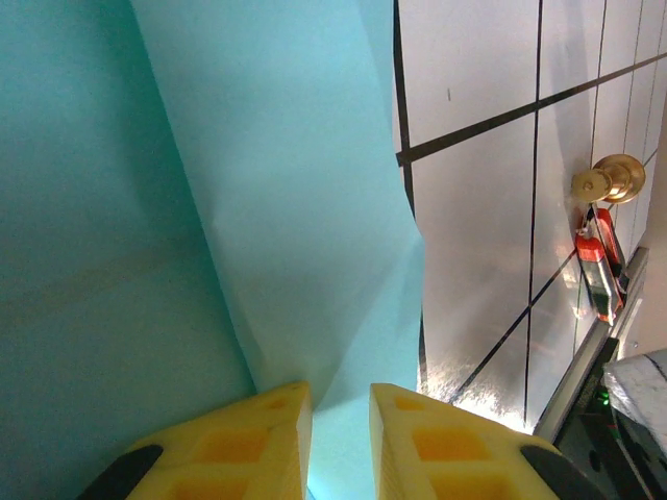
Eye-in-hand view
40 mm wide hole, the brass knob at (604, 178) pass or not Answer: Yes
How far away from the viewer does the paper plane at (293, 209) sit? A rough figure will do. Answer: The paper plane at (293, 209) sits about 86 mm away.
